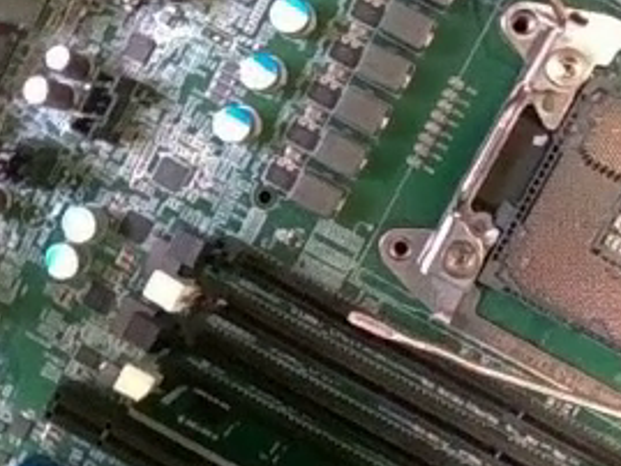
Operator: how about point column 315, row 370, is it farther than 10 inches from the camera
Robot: no
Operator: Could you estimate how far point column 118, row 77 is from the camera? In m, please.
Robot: 0.197
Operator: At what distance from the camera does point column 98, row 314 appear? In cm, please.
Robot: 21.4
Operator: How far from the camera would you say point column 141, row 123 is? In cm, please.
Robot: 20.9
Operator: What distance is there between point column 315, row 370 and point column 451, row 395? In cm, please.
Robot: 3.1
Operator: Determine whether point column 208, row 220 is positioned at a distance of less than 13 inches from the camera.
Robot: yes
